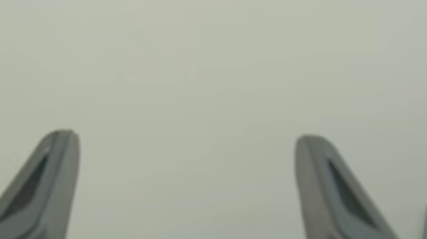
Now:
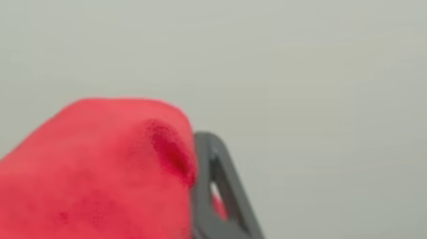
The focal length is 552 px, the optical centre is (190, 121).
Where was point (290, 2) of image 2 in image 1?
out of view
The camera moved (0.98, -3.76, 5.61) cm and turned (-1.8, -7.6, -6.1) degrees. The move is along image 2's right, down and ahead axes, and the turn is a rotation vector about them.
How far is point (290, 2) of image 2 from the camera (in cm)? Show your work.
In image 1: out of view, so can't triangulate
Estimated depth ≈ 59.1 cm
